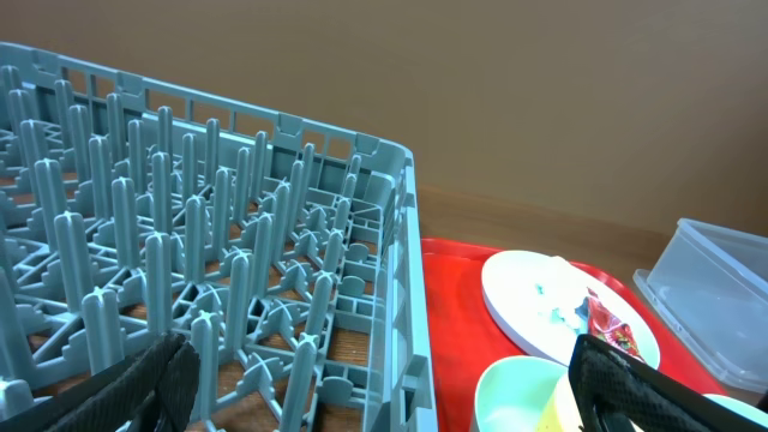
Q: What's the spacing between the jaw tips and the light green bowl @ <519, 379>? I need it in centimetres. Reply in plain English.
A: The light green bowl @ <519, 379> lies roughly 23.3 cm from the fingertips.
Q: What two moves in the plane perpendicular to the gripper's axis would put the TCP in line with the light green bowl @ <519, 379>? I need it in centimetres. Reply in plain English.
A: In the gripper's own frame, pointing the fingers straight at the light green bowl @ <519, 379> calls for a shift of 10.0 cm right and 16.2 cm down.
